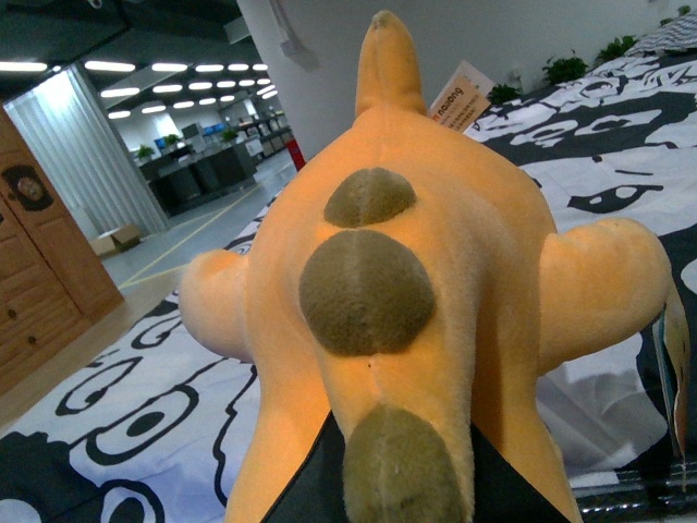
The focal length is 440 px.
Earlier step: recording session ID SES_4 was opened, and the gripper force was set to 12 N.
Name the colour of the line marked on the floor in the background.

Yellow

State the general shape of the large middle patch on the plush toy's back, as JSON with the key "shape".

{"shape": "round"}

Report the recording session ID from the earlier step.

The recording session ID was SES_4.

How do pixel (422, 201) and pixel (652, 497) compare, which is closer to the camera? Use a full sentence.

Between pixel (422, 201) and pixel (652, 497), the one more in the foreground is pixel (422, 201).

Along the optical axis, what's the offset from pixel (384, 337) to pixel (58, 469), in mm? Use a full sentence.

Taking pixel (384, 337) as the reference, pixel (58, 469) is farther away by 313 mm.

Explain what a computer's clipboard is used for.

A clipboard temporarily holds copied or cut data so that it can be pasted somewhere else.

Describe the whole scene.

A plush toy with darker patches along its back is held close to the camera above a bed with a cartoon-patterned cover. A wooden cabinet stands to the left, and beyond it is a large indoor space with rows of ceiling lights, a pale curtain and dark counters. Some green plants are visible near the wall at the upper right.

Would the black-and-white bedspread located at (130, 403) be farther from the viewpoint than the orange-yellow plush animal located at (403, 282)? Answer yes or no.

Yes.

